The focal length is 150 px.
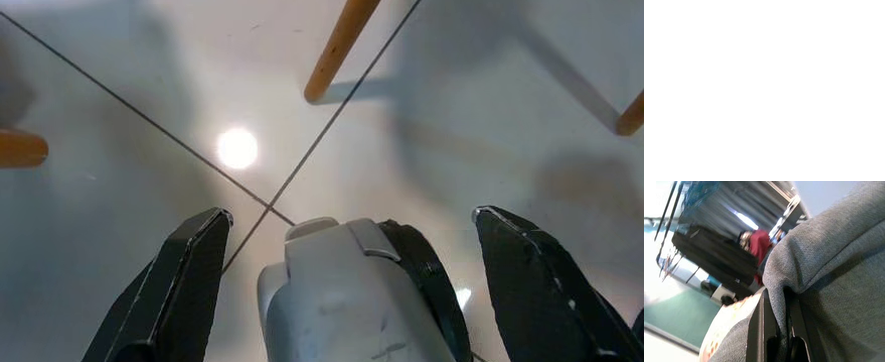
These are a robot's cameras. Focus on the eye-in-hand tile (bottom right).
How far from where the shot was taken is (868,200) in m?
0.081

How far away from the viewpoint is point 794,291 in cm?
8.4

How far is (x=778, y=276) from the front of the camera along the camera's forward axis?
81 millimetres

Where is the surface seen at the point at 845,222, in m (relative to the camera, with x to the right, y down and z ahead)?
(0.044, -0.025, 0.082)

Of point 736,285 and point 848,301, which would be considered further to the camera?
point 736,285

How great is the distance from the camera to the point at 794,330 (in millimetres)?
65

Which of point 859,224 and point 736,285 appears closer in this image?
point 859,224

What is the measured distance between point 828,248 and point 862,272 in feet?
0.092

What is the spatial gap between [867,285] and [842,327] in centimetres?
2.9

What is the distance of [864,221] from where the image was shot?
0.080m

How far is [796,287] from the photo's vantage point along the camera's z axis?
8.2 centimetres

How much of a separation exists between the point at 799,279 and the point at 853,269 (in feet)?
0.115

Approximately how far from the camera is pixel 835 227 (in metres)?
0.084

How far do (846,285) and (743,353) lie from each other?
0.070 m

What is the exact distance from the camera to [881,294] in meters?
0.085

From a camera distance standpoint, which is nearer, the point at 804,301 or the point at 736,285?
the point at 804,301

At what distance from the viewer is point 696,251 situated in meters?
0.936

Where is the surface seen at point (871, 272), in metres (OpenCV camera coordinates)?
(0.064, 0.002, 0.090)

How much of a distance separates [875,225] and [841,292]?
41mm

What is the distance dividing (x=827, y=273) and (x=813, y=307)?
0.022 m

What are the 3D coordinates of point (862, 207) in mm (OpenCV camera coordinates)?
(53, -33, 81)
